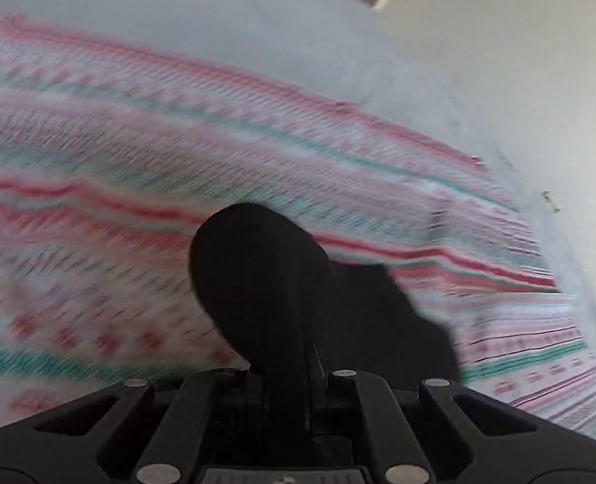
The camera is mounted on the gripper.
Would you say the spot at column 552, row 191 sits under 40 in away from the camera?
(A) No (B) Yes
A
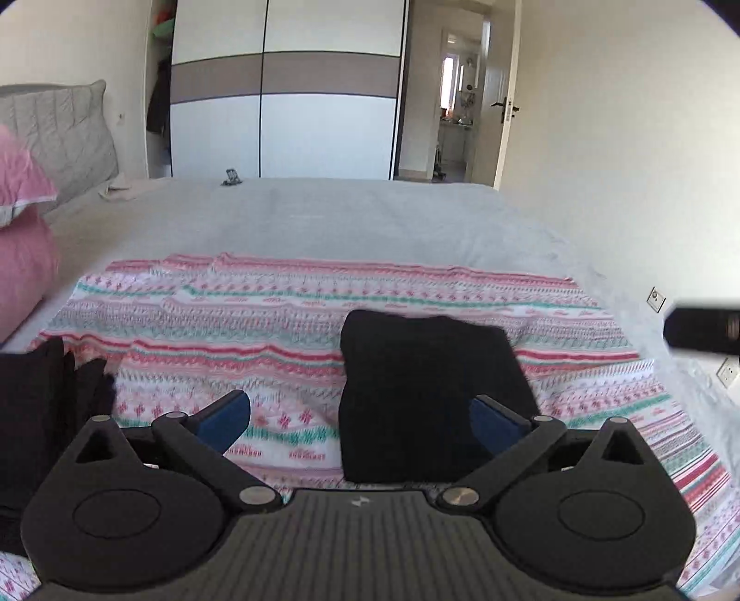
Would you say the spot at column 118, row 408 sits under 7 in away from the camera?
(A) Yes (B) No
B
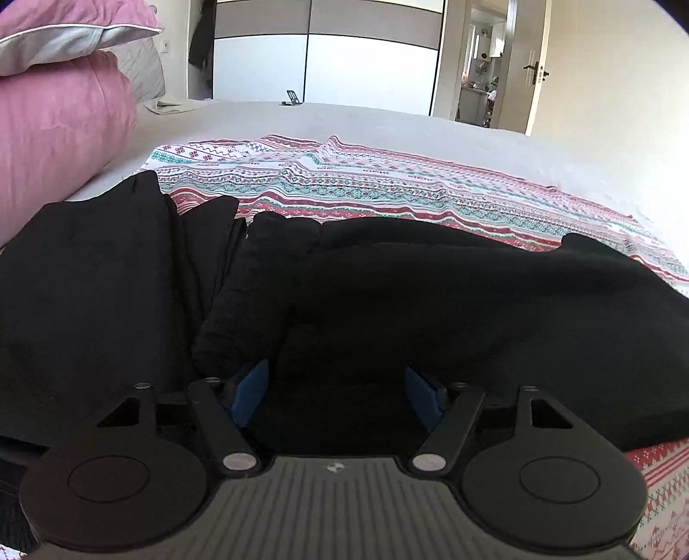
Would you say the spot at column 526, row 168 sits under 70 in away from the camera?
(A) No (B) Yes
B
